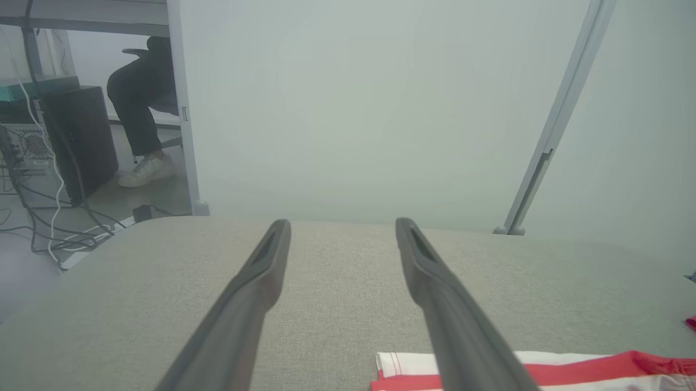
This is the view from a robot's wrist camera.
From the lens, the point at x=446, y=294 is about 2.8in away.
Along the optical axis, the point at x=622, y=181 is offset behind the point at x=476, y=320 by 29.9in.
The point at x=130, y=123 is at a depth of 53.6in.
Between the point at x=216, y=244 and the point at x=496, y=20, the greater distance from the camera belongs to the point at x=496, y=20.
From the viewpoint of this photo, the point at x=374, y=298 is 12.6in away.
